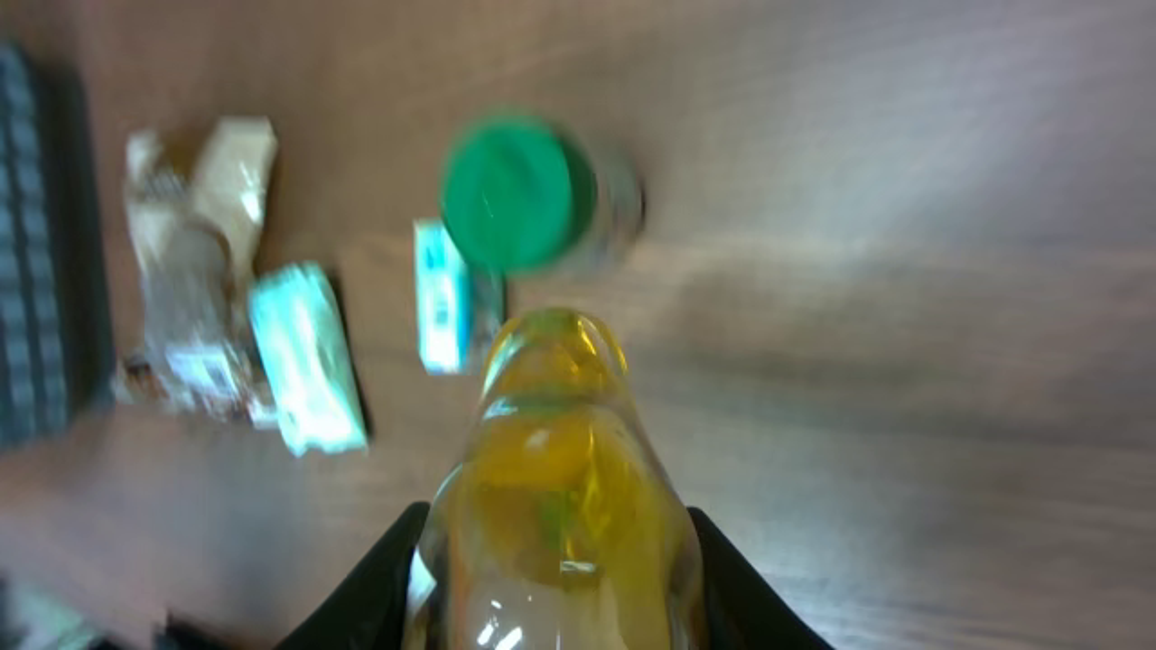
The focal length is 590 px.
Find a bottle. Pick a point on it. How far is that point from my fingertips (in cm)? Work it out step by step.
Where the fingertips would meet: pixel (571, 537), depth ≈ 9.5 cm
Bottle: pixel (539, 190), depth ≈ 23.4 cm
Ahead = object depth - fingertip depth = 23.4 - 9.5 = 13.9 cm
Right of the fingertips ≈ -1.3 cm
Down from the fingertips ≈ -8.7 cm
Total distance = √(ahead² + right² + down²) = √(13.9² + (-1.3)² + (-8.7)²) = 16.4 cm
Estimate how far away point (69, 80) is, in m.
0.524
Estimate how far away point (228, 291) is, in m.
0.425
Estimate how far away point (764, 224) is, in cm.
27.4
